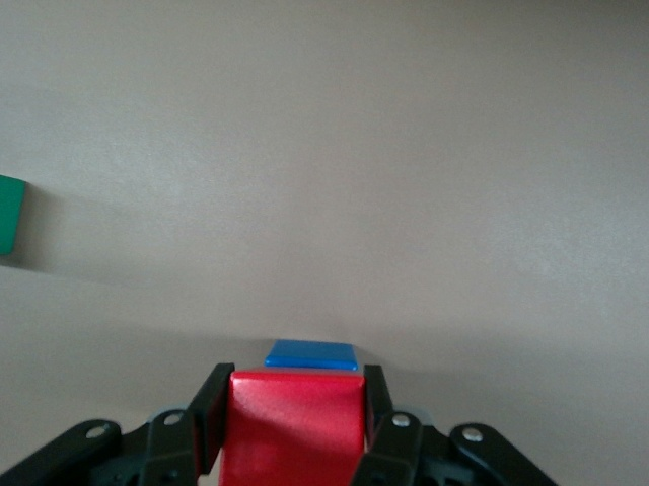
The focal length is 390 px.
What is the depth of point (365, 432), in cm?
13.8
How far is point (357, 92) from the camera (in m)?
0.259
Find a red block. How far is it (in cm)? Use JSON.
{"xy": [296, 419], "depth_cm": 14.3}
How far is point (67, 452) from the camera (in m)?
0.100
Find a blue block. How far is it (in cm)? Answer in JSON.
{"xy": [287, 353], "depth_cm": 21.8}
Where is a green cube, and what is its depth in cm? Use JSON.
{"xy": [12, 187], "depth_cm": 24.6}
